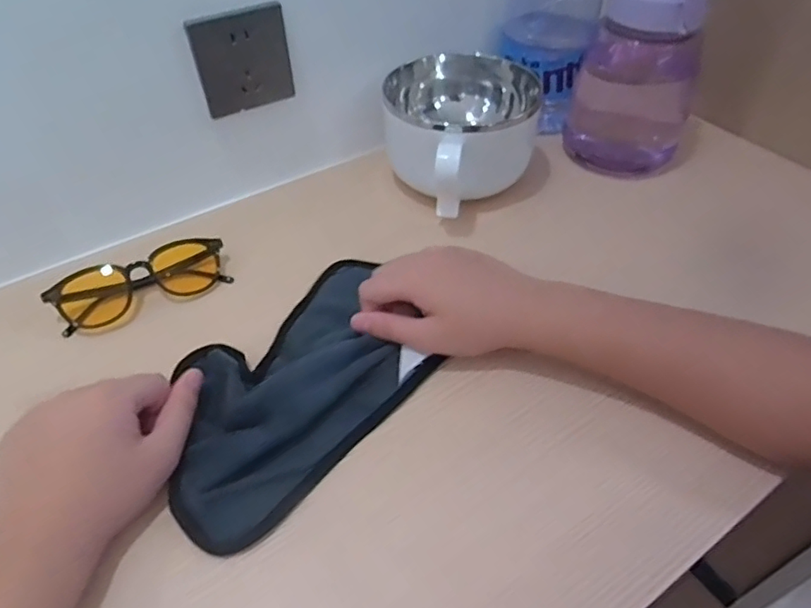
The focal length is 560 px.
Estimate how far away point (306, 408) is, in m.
0.394
